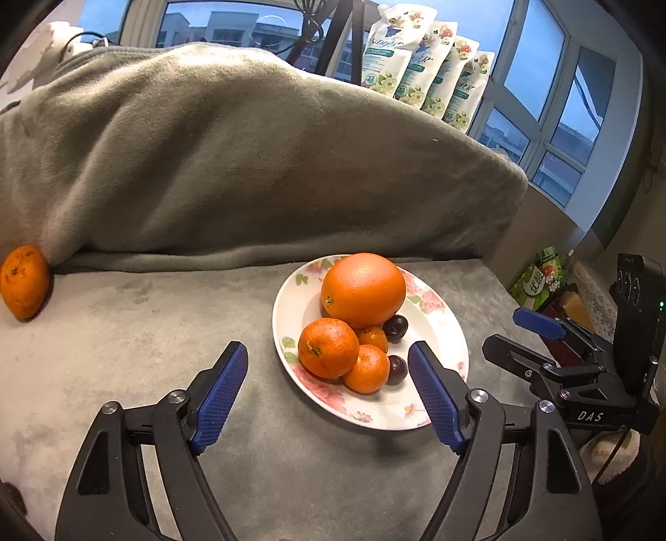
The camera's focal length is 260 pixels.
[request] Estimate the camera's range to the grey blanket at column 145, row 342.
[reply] about 162 mm
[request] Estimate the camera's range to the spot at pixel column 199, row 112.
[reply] about 147 mm
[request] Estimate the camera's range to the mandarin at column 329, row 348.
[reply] about 155 mm
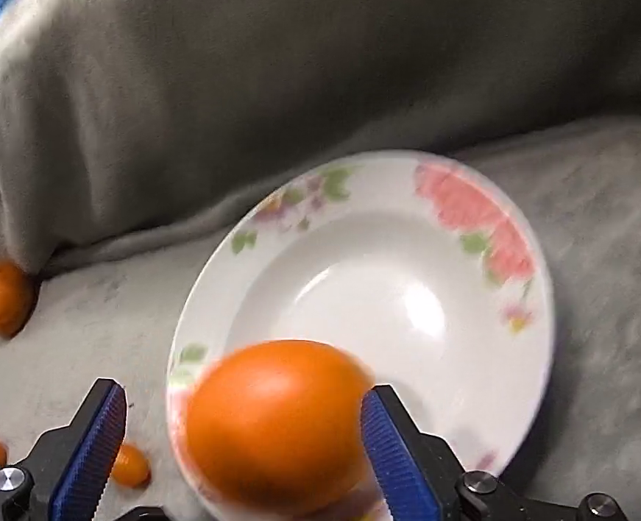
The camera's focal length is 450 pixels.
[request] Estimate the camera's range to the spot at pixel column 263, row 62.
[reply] about 221 mm
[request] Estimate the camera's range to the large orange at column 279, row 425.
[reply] about 133 mm
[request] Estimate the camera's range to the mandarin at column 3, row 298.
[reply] about 347 mm
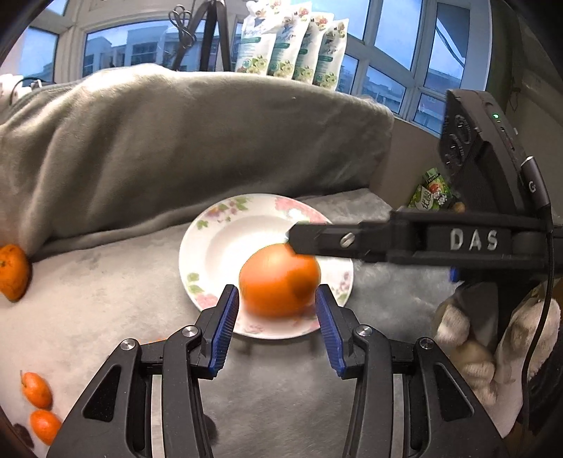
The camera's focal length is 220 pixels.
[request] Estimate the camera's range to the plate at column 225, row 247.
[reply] about 245 mm
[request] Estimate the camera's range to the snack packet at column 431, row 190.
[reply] about 604 mm
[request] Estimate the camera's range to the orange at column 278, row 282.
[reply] about 154 mm
